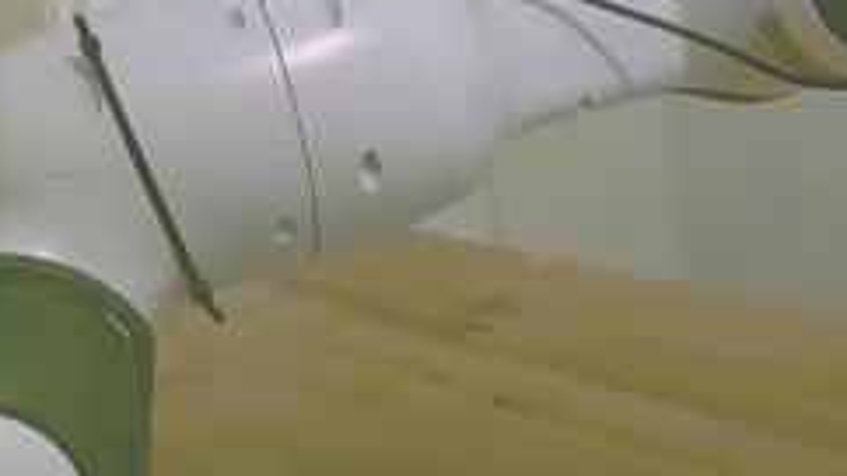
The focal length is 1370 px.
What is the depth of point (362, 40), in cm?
45.8
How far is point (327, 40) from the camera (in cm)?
45.4
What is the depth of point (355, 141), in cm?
45.4
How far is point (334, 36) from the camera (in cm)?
45.5
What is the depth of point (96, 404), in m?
0.392
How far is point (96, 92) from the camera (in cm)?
43.5
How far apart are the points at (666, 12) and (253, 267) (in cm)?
24.8
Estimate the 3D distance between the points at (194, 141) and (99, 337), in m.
0.067
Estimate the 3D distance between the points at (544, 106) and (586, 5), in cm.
5.2
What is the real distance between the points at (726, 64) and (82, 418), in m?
0.339
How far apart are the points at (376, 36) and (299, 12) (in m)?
0.027
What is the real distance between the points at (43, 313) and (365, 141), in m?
0.113
